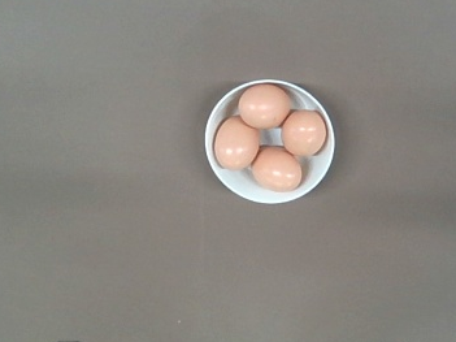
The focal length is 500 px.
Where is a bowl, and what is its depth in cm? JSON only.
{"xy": [239, 181], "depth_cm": 48.7}
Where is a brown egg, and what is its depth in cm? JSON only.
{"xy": [277, 171], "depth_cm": 46.6}
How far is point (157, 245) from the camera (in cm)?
56.8
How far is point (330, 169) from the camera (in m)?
0.518
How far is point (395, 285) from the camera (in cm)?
56.3
